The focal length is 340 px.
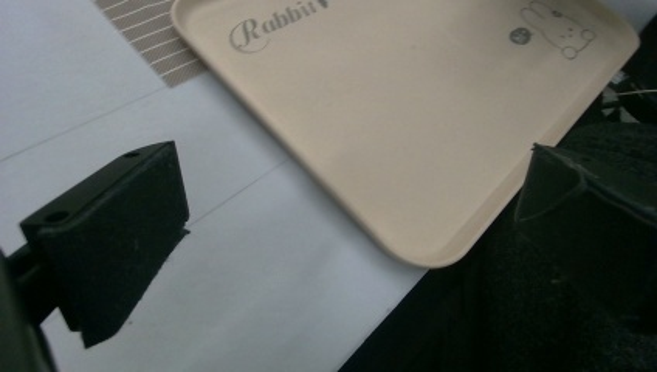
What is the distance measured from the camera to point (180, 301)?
0.536 feet

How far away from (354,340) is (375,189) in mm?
88

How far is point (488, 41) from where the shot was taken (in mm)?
305

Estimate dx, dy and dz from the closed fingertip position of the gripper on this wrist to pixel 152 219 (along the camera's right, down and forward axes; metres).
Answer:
(-0.044, 0.012, -0.033)

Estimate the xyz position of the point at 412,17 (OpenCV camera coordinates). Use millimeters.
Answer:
(75, -150, 299)

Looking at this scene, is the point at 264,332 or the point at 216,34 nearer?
the point at 264,332

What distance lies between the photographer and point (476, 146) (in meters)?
0.244

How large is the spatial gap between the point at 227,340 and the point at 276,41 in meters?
0.207

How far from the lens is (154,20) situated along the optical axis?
0.809 feet

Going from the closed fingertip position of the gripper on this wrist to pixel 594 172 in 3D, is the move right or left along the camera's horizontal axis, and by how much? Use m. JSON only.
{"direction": "right", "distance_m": 0.050}

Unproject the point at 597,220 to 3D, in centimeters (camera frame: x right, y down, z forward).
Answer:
(5.2, 0.7, 6.5)

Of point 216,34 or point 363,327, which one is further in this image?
point 216,34

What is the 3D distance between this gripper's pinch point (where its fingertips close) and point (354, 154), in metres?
0.115

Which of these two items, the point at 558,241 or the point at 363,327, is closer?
the point at 558,241

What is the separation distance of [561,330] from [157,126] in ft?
0.882

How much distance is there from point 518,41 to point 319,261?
0.936 feet

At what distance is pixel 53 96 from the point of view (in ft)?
0.663

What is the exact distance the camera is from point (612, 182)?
0.215 feet

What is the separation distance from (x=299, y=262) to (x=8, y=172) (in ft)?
0.528

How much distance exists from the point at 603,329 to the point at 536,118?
16.0 centimetres

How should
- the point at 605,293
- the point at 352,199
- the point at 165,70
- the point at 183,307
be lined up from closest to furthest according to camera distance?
1. the point at 605,293
2. the point at 183,307
3. the point at 352,199
4. the point at 165,70

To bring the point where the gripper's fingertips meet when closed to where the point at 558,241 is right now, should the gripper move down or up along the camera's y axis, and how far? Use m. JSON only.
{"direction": "down", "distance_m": 0.017}

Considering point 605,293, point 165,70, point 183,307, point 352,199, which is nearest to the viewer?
point 605,293

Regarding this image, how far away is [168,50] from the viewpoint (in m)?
0.237

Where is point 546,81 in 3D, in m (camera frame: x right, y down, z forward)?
(0.191, -0.092, 0.294)

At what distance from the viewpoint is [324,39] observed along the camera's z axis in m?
0.265

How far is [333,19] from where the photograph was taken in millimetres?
279
